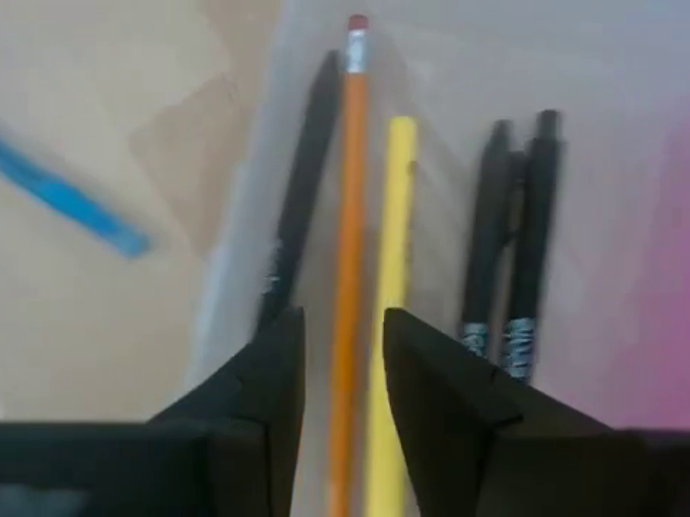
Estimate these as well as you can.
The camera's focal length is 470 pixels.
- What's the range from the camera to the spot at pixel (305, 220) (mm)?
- approximately 147 mm
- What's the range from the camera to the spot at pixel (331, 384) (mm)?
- approximately 154 mm
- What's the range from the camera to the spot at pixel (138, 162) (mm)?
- approximately 150 mm
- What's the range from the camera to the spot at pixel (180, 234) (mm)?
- approximately 148 mm
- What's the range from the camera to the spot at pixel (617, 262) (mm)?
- approximately 148 mm
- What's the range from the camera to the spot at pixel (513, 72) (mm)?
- approximately 147 mm
